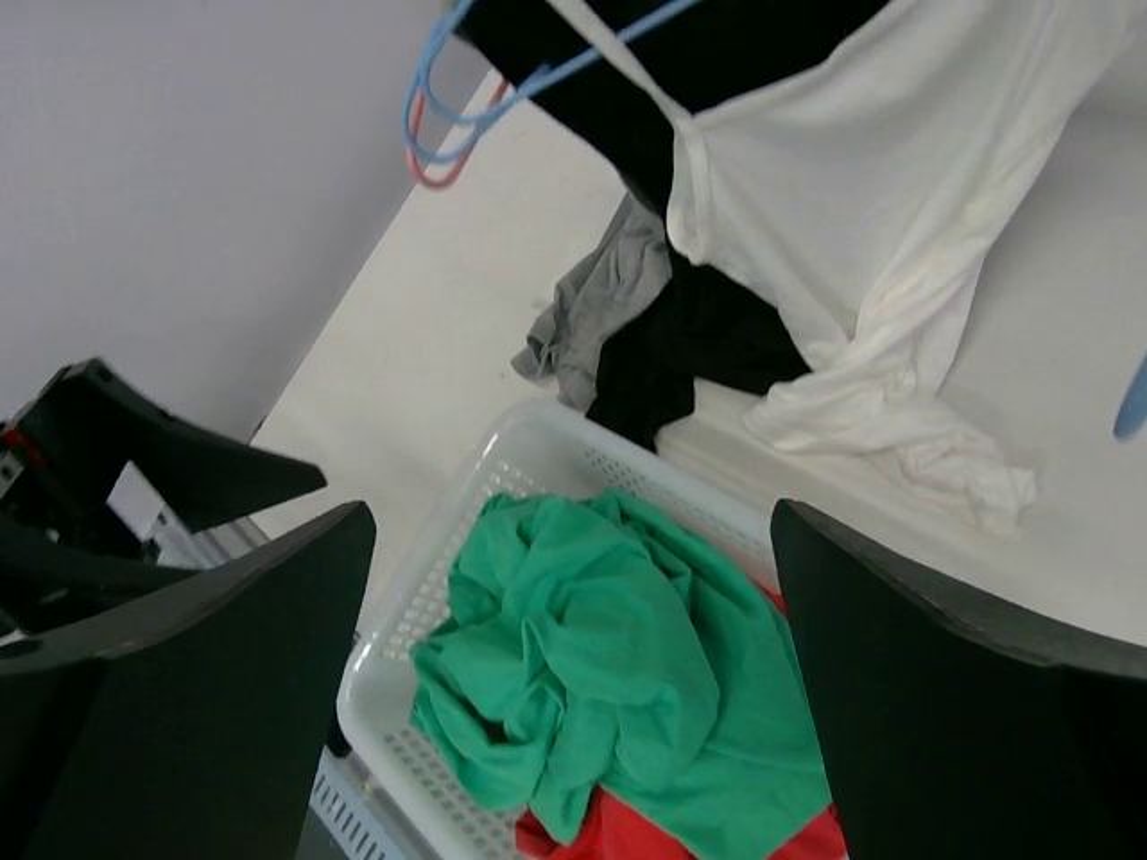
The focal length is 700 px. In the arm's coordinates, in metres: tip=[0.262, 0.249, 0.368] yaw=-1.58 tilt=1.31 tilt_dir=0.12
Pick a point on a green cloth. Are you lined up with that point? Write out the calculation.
Green cloth: pixel (606, 653)
Going straight down, the gripper lands at: (823, 659)
Offset right in the picture ≈ -0.084 m
Offset up in the picture ≈ -0.005 m
Picture right, in the arm's axes = (cos(yaw), sin(yaw)) = (cos(-1.58), sin(-1.58)) = (-0.009, -1.000)
Picture up, in the arm's axes = (-sin(yaw), cos(yaw)) = (1.000, -0.009)
Move = offset right · picture right + offset up · picture up = -0.084 · (-0.009, -1.000) + (-0.005) · (1.000, -0.009) = (-0.004, 0.084) m
Target = tip + move = (0.262, 0.249) + (-0.004, 0.084) = (0.258, 0.333) m
Distance to move = √((-0.004)² + 0.084²) = 0.084 m
Lined up (within 0.02 m)? 0.084 ≥ 0.02, so no
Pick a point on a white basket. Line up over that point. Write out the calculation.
White basket: pixel (543, 448)
Going straight down, the gripper lands at: (823, 659)
Offset right in the picture ≈ -0.163 m
Offset up in the picture ≈ 0.147 m
Picture right, in the arm's axes = (cos(yaw), sin(yaw)) = (cos(-1.58), sin(-1.58)) = (-0.009, -1.000)
Picture up, in the arm's axes = (-sin(yaw), cos(yaw)) = (1.000, -0.009)
Move = offset right · picture right + offset up · picture up = -0.163 · (-0.009, -1.000) + 0.147 · (1.000, -0.009) = (0.148, 0.162) m
Target = tip + move = (0.262, 0.249) + (0.148, 0.162) = (0.410, 0.411) m
Distance to move = √(0.148² + 0.162²) = 0.219 m
Already lined up (within 0.02 m)? 0.219 ≥ 0.02, so no
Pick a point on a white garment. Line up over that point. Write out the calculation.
White garment: pixel (850, 189)
Going straight down, the gripper lands at: (823, 659)
Offset right in the picture ≈ 0.068 m
Offset up in the picture ≈ 0.228 m
Picture right, in the arm's axes = (cos(yaw), sin(yaw)) = (cos(-1.58), sin(-1.58)) = (-0.009, -1.000)
Picture up, in the arm's axes = (-sin(yaw), cos(yaw)) = (1.000, -0.009)
Move = offset right · picture right + offset up · picture up = 0.068 · (-0.009, -1.000) + 0.228 · (1.000, -0.009) = (0.227, -0.070) m
Target = tip + move = (0.262, 0.249) + (0.227, -0.070) = (0.489, 0.179) m
Distance to move = √(0.227² + (-0.070)²) = 0.238 m
Already lined up (within 0.02 m)? 0.238 ≥ 0.02, so no
